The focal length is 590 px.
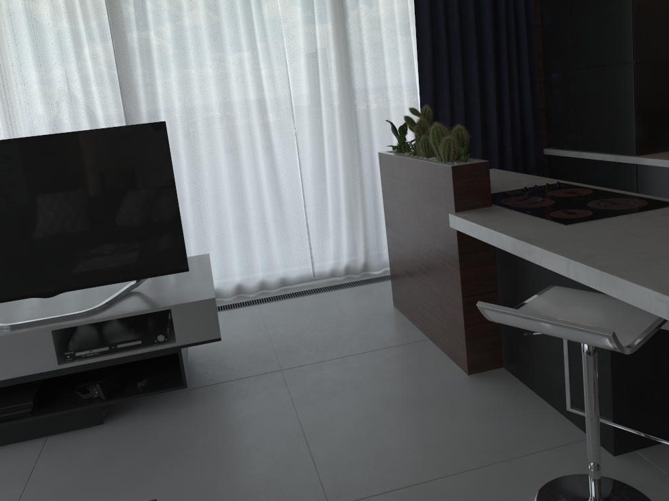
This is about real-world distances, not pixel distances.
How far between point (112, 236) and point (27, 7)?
188cm

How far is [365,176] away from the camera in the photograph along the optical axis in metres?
4.27

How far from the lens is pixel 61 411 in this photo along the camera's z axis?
2580 millimetres

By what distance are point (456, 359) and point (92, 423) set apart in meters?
1.67

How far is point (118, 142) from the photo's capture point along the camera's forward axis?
2579mm

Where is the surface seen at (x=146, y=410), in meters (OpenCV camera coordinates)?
(-0.86, 0.73, 2.78)

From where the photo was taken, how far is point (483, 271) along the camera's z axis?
265cm

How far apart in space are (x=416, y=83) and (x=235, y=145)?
136 cm

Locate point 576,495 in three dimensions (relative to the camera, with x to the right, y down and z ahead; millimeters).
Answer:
(742, 750, 1885)

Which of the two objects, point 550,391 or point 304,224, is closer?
point 550,391

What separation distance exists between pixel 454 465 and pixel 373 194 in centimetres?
244

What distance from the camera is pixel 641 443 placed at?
2097 mm

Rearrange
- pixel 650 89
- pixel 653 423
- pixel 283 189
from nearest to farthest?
pixel 653 423 → pixel 650 89 → pixel 283 189

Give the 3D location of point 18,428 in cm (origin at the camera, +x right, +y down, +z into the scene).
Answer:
(-135, 76, 261)

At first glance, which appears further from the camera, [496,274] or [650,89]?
[650,89]

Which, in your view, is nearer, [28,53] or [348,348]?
[348,348]

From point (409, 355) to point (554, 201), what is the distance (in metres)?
1.05

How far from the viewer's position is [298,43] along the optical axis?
3949mm

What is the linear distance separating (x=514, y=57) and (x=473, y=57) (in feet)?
1.11

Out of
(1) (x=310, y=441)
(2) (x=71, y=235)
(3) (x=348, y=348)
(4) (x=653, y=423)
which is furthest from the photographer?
(3) (x=348, y=348)

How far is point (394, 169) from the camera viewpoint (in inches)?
128

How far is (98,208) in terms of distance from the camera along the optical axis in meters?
2.62

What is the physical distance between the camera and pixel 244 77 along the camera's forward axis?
390 cm
